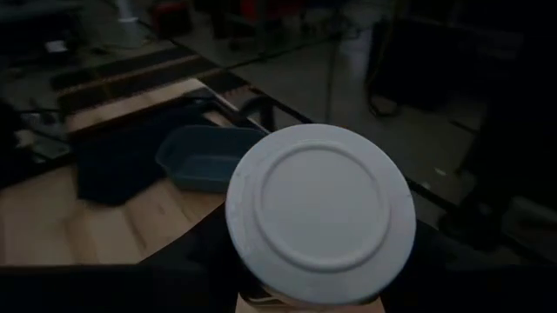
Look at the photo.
Query: Check: the spot at <458, 14> nearer than 500cm to camera? (yes/no)
Result: Yes
Query: What's the camera depth reading for the spot at <247, 182>, in cm?
Result: 7cm
Query: How far back from the lens is the spot at <384, 45>, in cm?
Result: 214cm
